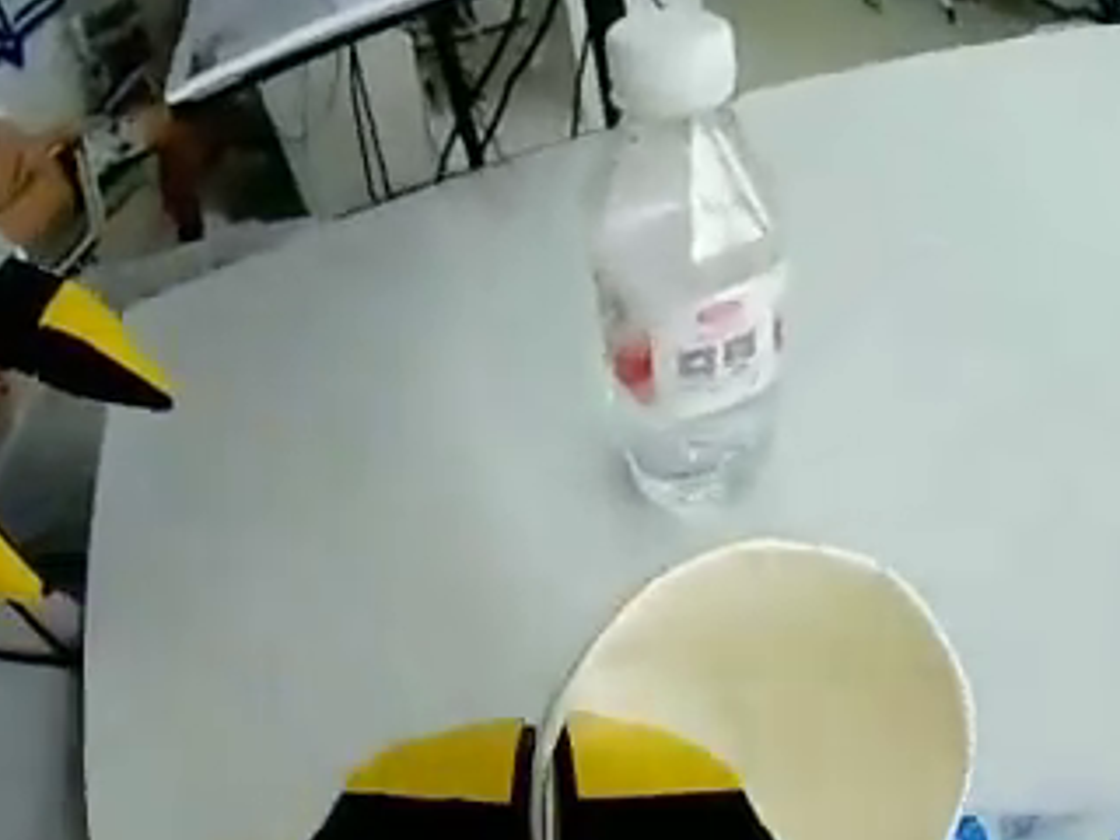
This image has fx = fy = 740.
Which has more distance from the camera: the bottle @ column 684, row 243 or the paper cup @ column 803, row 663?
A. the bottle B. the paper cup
A

